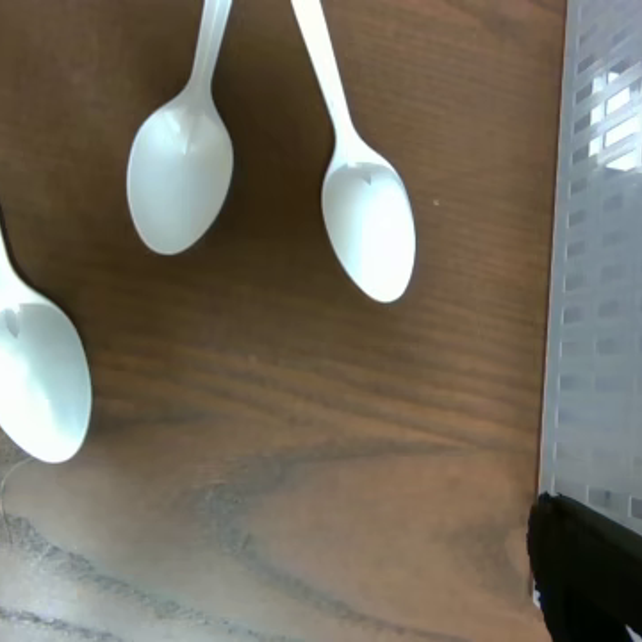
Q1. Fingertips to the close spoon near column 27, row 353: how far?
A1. approx. 0.131 meters

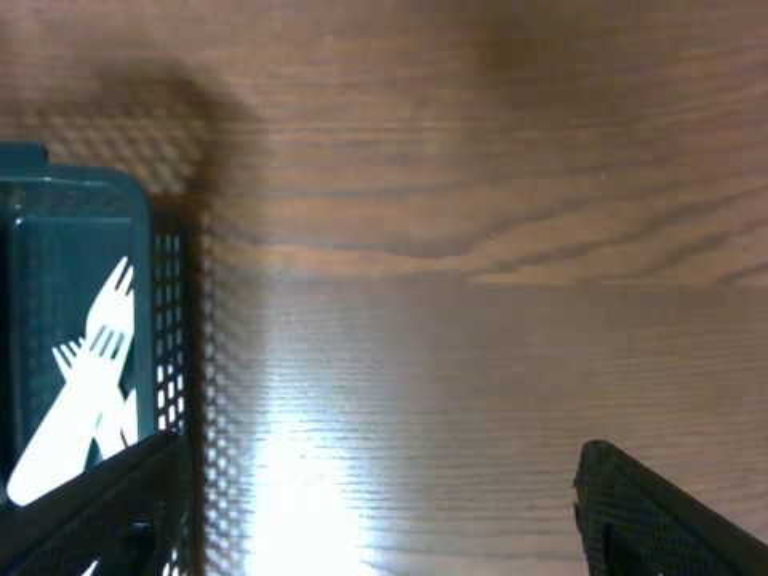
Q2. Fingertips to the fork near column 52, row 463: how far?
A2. approx. 0.273 meters

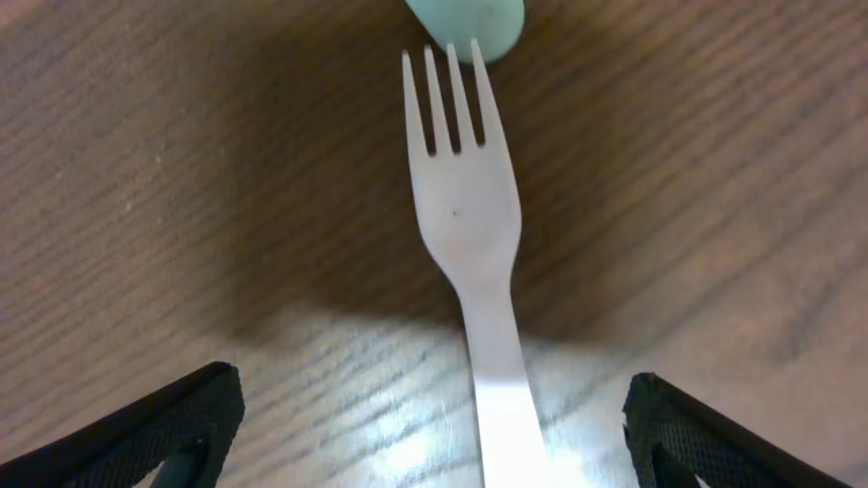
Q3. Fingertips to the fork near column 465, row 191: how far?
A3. approx. 0.051 meters

